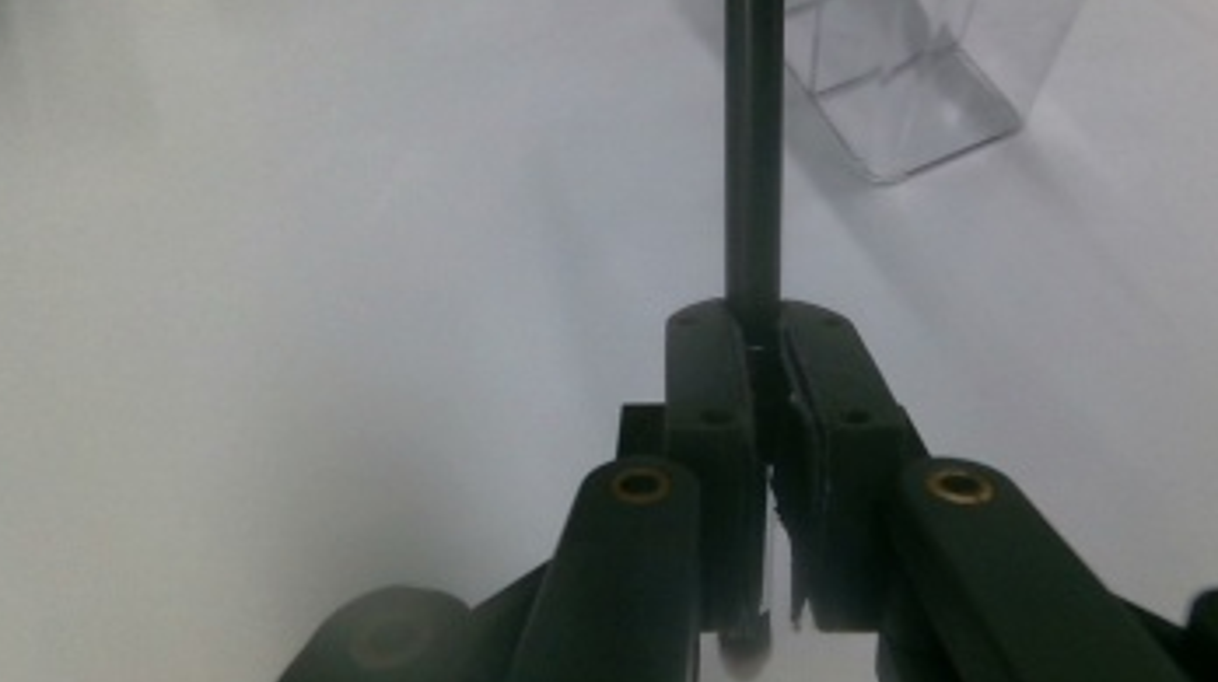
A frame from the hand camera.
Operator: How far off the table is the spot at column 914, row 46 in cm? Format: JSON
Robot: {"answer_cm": 5.6}
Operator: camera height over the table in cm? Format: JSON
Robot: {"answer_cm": 19.8}
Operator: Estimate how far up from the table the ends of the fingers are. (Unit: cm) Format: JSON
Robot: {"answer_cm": 9.5}
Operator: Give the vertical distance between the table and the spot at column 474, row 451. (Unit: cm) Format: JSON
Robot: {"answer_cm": 0.0}
